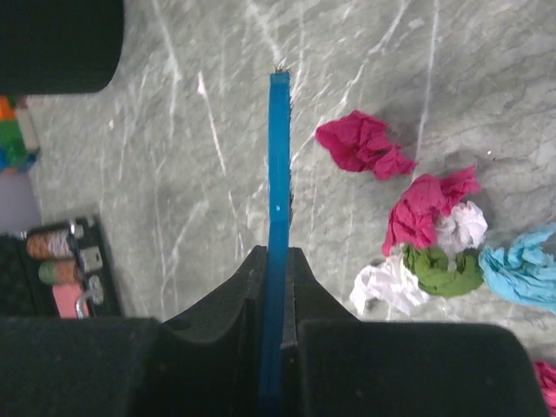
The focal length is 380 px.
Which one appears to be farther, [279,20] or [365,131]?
[279,20]

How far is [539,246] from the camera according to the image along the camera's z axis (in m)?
0.191

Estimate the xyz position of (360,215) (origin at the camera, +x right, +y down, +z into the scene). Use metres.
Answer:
(0.060, 0.005, 0.275)

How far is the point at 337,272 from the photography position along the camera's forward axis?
297 mm

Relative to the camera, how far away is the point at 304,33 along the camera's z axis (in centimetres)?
27.5

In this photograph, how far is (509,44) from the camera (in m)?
0.196

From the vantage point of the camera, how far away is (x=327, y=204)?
0.292m

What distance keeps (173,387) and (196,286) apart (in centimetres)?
40.2

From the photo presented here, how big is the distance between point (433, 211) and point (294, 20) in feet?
0.572

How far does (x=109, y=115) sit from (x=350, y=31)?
337 mm

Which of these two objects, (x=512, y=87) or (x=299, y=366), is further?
(x=512, y=87)

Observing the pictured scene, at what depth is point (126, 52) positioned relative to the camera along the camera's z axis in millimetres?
423

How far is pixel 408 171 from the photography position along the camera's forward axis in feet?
0.797

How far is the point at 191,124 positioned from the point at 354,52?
18.6 cm

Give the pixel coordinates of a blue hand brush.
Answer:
(278, 156)

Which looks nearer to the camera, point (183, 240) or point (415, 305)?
point (415, 305)

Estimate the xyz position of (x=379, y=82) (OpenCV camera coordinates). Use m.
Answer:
(0.067, -0.084, 0.246)

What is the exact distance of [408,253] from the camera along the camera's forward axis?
0.750 ft
